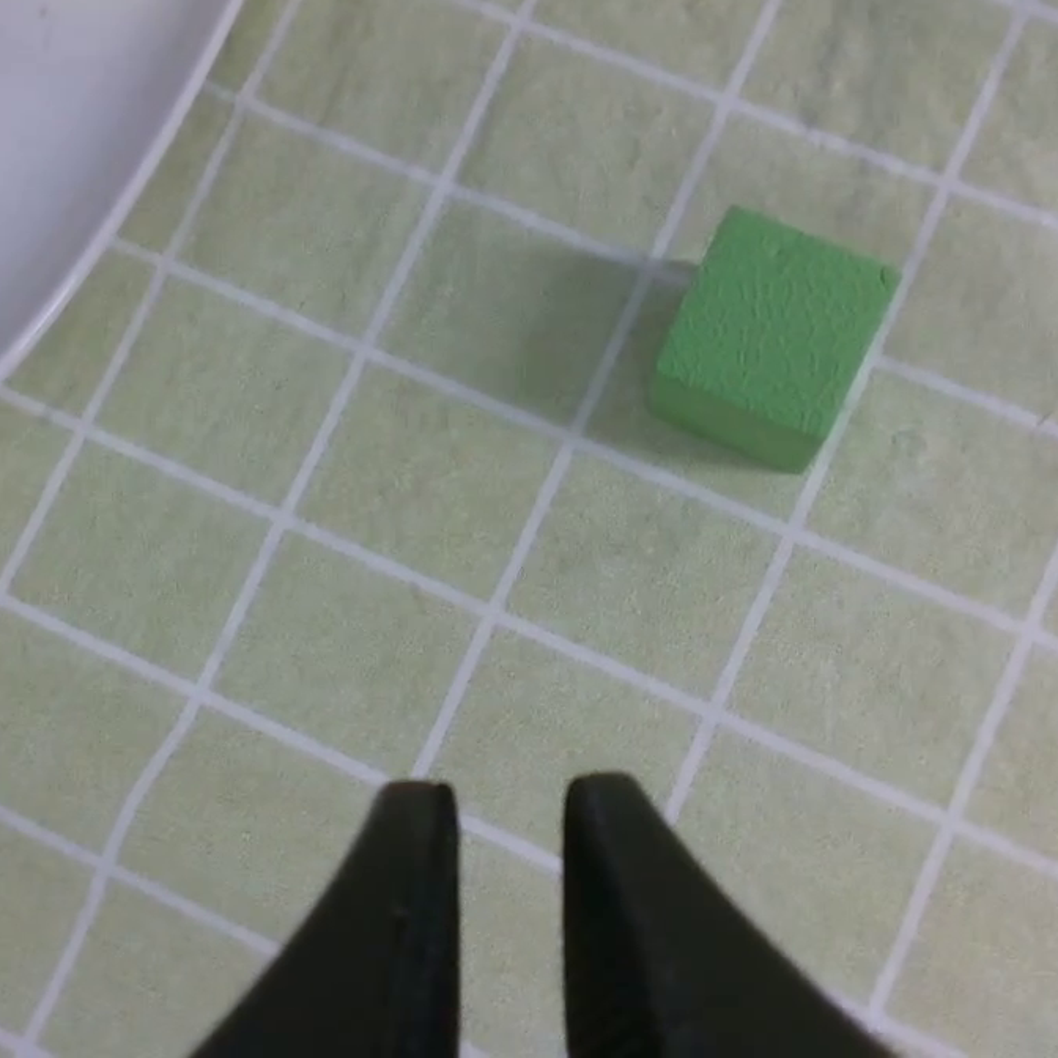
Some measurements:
Prompt: Ignore everything else; how wide is the green cube?
(a) 1.7 centimetres
(b) 0.4 centimetres
(c) 0.8 centimetres
(d) 3.5 centimetres
Response: d

